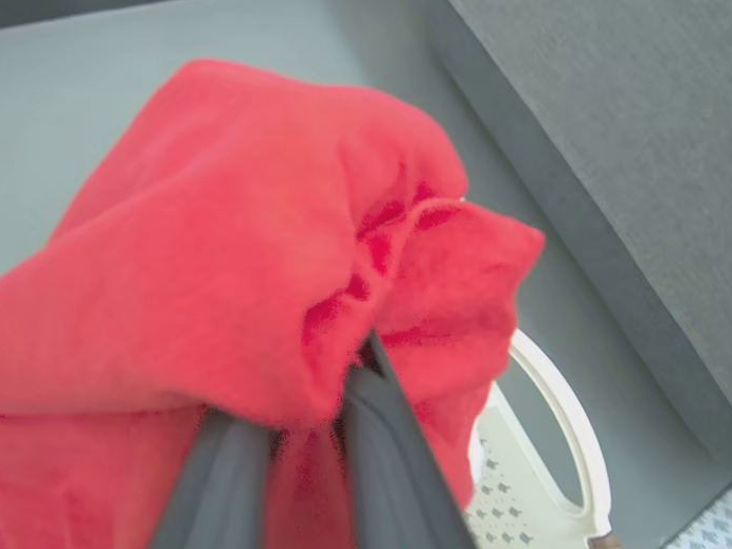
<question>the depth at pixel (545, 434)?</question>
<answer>43.0 centimeters.</answer>
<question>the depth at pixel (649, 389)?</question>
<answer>47.2 centimeters.</answer>
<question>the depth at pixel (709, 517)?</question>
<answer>44.4 centimeters.</answer>
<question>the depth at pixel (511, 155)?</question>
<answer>46.2 centimeters.</answer>
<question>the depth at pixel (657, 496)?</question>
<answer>43.7 centimeters.</answer>
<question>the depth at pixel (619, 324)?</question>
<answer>44.3 centimeters.</answer>
